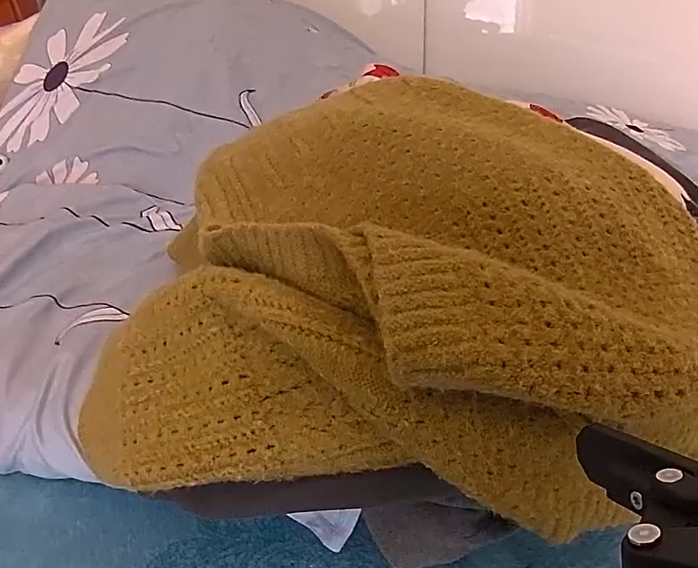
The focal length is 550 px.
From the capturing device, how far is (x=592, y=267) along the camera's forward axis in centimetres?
25.4

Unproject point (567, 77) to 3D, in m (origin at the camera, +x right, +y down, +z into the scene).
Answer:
(0.608, -0.623, 1.424)

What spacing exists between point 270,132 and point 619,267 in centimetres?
24.5

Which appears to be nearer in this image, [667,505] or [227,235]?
[667,505]

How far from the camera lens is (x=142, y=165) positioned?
0.655 metres

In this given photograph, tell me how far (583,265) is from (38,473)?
1.246 ft

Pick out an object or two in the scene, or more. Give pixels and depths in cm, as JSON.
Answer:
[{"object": "mustard knitted sweater", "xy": [427, 321], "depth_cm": 20.0}, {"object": "light blue daisy duvet", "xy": [22, 276], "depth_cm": 47.1}]

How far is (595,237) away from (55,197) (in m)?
0.574

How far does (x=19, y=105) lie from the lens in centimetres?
70.6

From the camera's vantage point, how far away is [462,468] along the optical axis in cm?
21.8

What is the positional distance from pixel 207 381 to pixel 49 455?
0.160 meters

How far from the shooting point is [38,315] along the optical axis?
0.424 meters

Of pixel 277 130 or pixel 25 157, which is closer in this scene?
pixel 277 130

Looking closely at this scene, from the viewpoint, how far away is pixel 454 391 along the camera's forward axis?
219 millimetres

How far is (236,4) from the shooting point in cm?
87.8

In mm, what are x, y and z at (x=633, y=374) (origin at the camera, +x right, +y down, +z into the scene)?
(110, 28, 192)

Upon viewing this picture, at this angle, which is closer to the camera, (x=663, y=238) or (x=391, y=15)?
(x=663, y=238)

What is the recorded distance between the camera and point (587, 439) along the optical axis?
15.3 centimetres
